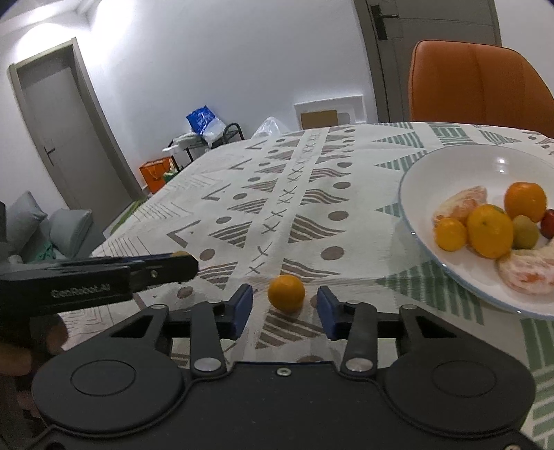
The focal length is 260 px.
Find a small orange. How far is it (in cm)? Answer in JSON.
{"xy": [286, 293], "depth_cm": 16.4}
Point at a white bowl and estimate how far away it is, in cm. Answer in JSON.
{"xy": [450, 173], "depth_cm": 20.6}
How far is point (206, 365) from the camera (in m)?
0.056
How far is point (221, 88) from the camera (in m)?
1.666
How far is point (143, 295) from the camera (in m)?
0.222
